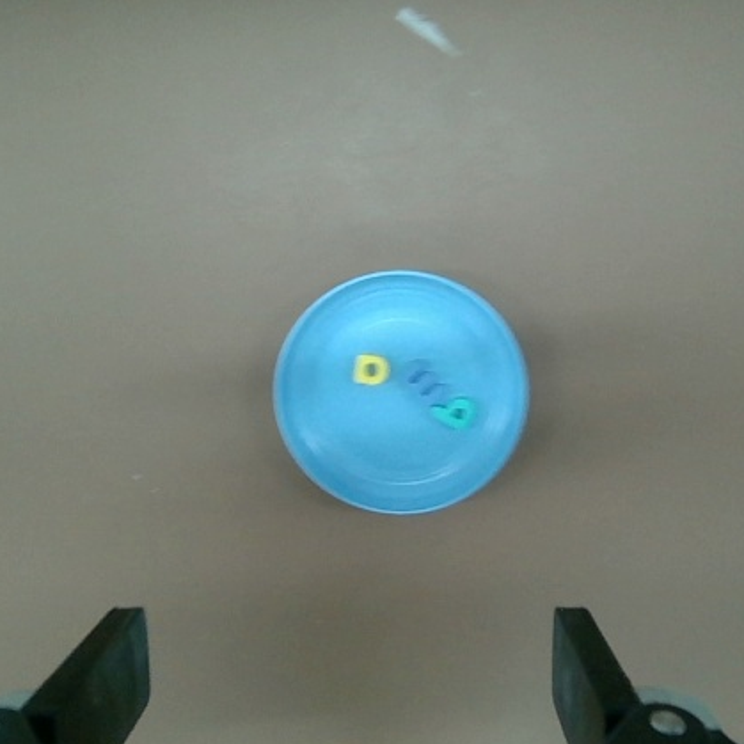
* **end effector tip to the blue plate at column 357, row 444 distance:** 15.9in
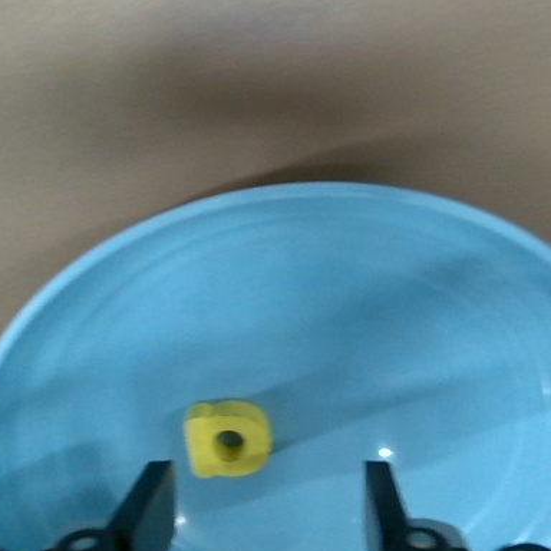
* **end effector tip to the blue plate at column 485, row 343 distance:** 3.1in
